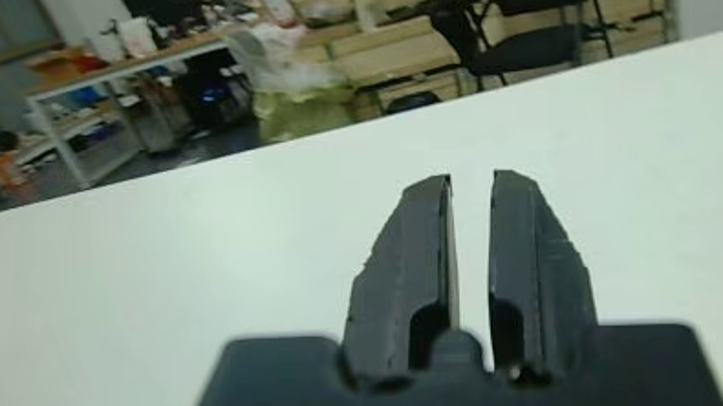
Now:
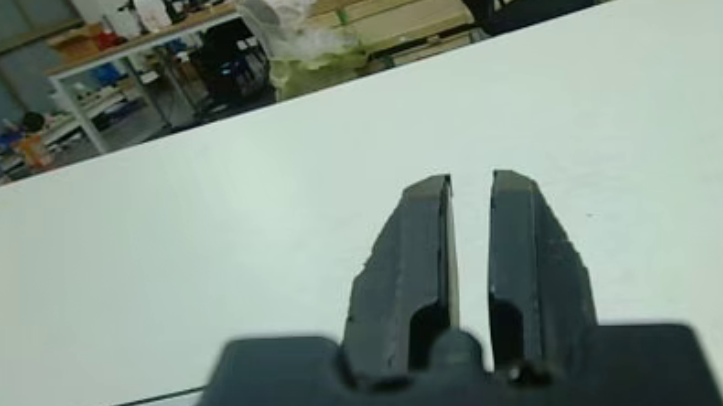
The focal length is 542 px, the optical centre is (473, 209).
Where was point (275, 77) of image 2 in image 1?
[259, 108]
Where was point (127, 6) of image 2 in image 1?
[111, 30]
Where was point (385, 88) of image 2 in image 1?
[378, 136]
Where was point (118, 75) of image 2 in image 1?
[97, 97]
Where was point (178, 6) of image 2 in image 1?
[163, 32]
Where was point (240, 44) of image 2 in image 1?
[224, 71]
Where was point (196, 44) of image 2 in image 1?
[180, 71]
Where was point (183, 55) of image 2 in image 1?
[166, 80]
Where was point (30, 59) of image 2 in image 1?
[7, 78]
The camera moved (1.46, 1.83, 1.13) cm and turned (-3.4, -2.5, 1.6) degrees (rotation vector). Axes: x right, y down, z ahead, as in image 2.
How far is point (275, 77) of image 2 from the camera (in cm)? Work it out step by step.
Match in image 1: (259, 108)
Lens distortion: small
Without the rotation = (259, 108) rotated by (3.4, 2.5, -1.6) degrees = (280, 82)
Shift in x = 280 - 275 = 5 px, too small to triangulate
Estimated depth ~ 255.2 cm
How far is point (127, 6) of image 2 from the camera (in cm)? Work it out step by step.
Match in image 1: (111, 30)
Lens distortion: small
Without the rotation = (111, 30) rotated by (3.4, 2.5, -1.6) degrees = (132, 9)
Shift in x = 132 - 127 = 5 px, too small to triangulate
Estimated depth ~ 372.0 cm
